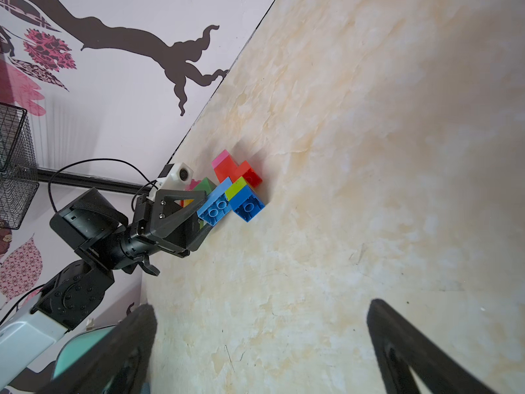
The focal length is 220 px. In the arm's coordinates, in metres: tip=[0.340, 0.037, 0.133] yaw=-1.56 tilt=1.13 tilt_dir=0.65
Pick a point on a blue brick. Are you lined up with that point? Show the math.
Blue brick: at (216, 207)
Spot straight below the gripper: (390, 299)
Offset right in the image ~ -0.197 m
Offset up in the image ~ 0.099 m
Image right, in the arm's axes = (cos(yaw), sin(yaw)) = (cos(-1.56), sin(-1.56)) = (0.011, -1.000)
Image up, in the arm's axes = (-sin(yaw), cos(yaw)) = (1.000, 0.011)
Move = offset right * image right + offset up * image up = -0.197 * (0.011, -1.000) + 0.099 * (1.000, 0.011) = (0.097, 0.198) m
New position = tip + move = (0.340, 0.037) + (0.097, 0.198) = (0.437, 0.235) m
Distance to move = sqrt(0.097**2 + 0.198**2) = 0.220 m
Lined up (within 0.02 m)? 0.220 >= 0.02, so no
